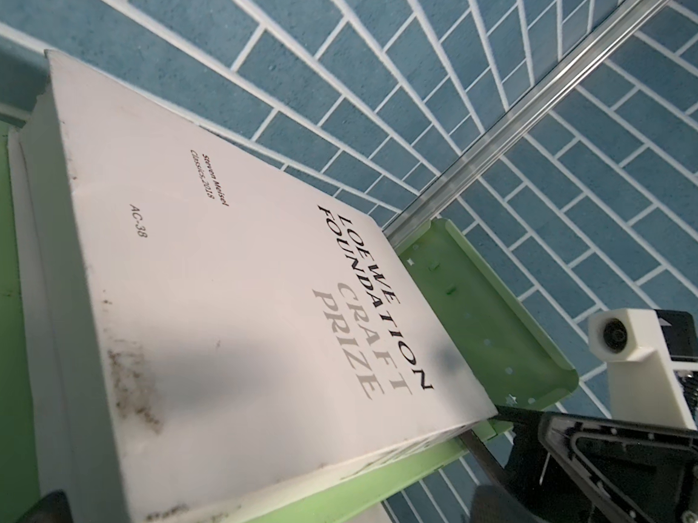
Give me the depth of the point at x=531, y=35. In mm, please. Roughly is fine.
=> Maybe 540mm.
Give me the depth of the point at x=71, y=226. In mm, please. Roughly is fine.
=> Around 111mm.
how far away is the point at x=453, y=405 from the camera in this shot
In mm, please. Roughly is fine.
=> It's about 249mm away.
Answer this for the image: the point at x=260, y=387 closer to the camera than the point at x=242, y=81? True or false?
=> True.
please estimate depth for the point at x=602, y=330
In mm, please. Roughly is fine.
=> 303mm.
